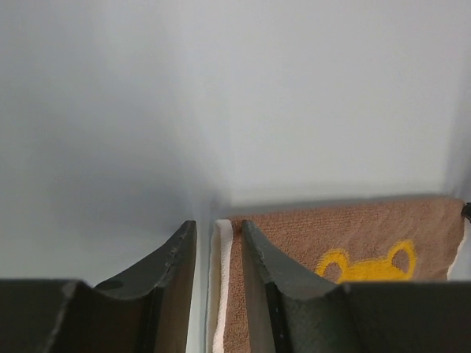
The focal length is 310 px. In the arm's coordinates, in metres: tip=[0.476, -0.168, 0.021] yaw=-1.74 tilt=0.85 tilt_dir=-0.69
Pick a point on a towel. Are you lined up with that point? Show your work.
Towel: pixel (406, 239)
Where the gripper would land if lowered vertically: (206, 219)
Offset right in the picture ~ 0.168 m
Offset up in the picture ~ -0.039 m
Picture right, in the arm's axes = (cos(yaw), sin(yaw)) = (cos(-1.74), sin(-1.74)) = (-0.168, -0.986)
Picture up, in the arm's axes = (-sin(yaw), cos(yaw)) = (0.986, -0.168)
Move = offset right * picture right + offset up * picture up = 0.168 * (-0.168, -0.986) + (-0.039) * (0.986, -0.168) = (-0.067, -0.159) m
Target = tip + move = (0.476, -0.168) + (-0.067, -0.159) = (0.409, -0.327) m
Length of the move = sqrt((-0.067)**2 + (-0.159)**2) = 0.173 m
Lined up (within 0.02 m)? 0.173 >= 0.02, so no
